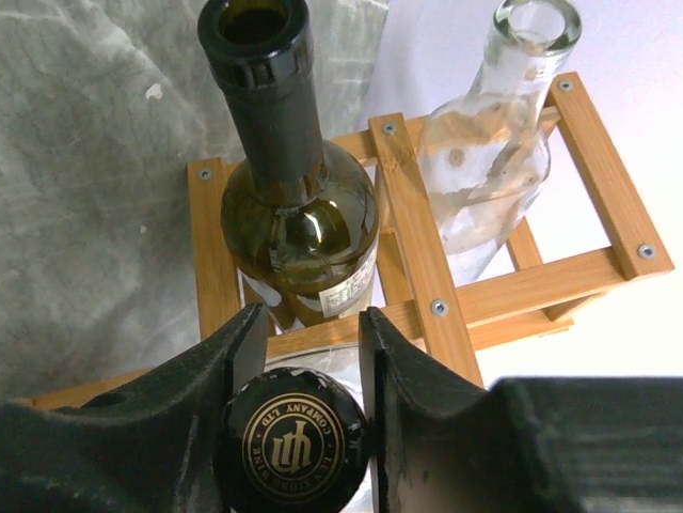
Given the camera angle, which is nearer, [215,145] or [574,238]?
[215,145]

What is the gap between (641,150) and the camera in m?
0.37

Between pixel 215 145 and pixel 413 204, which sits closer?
pixel 413 204

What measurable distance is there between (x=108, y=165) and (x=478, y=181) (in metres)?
0.17

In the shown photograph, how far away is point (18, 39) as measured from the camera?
14.4 centimetres

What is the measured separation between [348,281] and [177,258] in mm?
133

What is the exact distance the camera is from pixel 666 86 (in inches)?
13.16

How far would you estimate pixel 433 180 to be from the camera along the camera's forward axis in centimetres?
22.7

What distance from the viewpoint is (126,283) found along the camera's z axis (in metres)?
0.26

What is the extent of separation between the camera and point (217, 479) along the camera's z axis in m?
0.08

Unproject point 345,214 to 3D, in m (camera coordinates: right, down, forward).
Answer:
(0.001, -0.018, 0.203)

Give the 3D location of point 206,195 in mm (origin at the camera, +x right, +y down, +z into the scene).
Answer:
(-72, -33, 245)

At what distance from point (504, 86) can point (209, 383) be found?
0.15 m

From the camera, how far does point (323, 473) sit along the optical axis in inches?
3.29

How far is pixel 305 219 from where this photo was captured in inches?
7.54

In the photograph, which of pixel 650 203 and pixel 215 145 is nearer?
pixel 215 145

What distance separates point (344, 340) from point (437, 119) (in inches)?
4.42

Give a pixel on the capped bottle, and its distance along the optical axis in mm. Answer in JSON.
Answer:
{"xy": [296, 449], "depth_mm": 84}

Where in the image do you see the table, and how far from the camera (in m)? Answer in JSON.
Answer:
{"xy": [29, 160], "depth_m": 0.168}
